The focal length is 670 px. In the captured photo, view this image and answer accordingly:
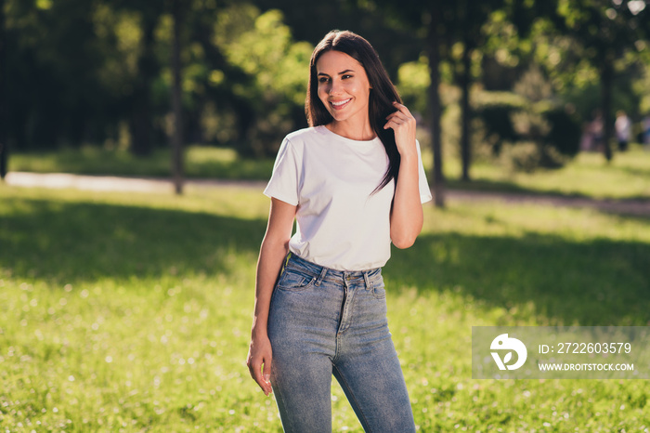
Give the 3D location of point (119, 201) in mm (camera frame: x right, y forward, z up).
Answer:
(-4429, 14461, 330)

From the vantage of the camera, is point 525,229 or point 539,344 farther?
point 525,229

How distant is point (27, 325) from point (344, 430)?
3.48m

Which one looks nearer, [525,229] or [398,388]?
[398,388]

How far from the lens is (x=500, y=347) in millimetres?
5891

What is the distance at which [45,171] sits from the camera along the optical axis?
74.5ft

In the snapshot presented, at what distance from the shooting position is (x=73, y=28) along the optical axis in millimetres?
28062

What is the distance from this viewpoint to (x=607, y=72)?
27156 millimetres

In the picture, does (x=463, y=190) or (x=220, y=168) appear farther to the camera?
(x=220, y=168)

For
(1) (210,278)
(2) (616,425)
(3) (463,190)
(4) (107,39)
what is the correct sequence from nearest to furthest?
(2) (616,425) → (1) (210,278) → (3) (463,190) → (4) (107,39)

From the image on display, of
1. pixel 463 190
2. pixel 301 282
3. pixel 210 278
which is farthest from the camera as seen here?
pixel 463 190

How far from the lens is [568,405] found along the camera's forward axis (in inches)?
185

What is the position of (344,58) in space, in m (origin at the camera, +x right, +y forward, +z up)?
(0.07, 2.59, 0.61)

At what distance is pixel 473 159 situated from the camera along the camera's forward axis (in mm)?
24312

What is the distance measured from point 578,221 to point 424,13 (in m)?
5.22

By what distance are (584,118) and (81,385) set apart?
44015mm

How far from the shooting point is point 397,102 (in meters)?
2.75

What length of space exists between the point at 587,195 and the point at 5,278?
46.2 ft

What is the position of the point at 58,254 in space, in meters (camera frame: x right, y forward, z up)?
(-3.64, 9.19, -0.51)

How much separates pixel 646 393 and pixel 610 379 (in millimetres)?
317

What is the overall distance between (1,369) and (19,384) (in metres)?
0.37

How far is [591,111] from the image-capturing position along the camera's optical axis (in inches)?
1740

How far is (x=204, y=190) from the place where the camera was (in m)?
17.0
